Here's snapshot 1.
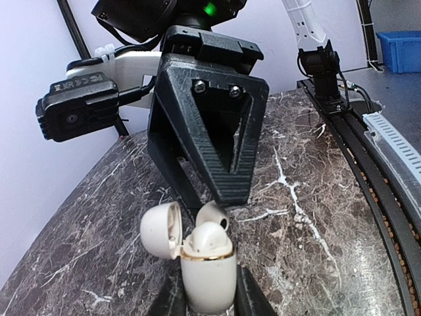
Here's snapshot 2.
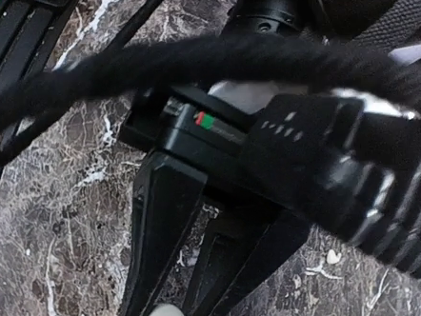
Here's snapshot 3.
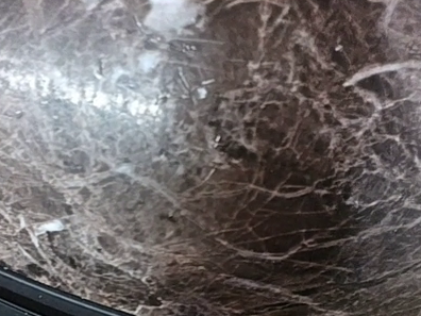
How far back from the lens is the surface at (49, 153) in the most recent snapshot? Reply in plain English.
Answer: Roughly 0.087 m.
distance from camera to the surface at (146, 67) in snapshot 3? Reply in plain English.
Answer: 0.076 m or so.
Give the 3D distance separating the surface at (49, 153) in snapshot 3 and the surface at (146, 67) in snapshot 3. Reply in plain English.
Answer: It comes to 0.035 m.
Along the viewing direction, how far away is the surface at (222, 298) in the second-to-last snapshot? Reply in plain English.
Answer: Estimated at 0.121 m.
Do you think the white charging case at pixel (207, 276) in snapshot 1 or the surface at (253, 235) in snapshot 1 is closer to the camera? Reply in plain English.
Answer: Closer: the white charging case at pixel (207, 276) in snapshot 1
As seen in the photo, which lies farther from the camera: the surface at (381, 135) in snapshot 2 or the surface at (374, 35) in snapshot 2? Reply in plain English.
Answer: That would be the surface at (374, 35) in snapshot 2.
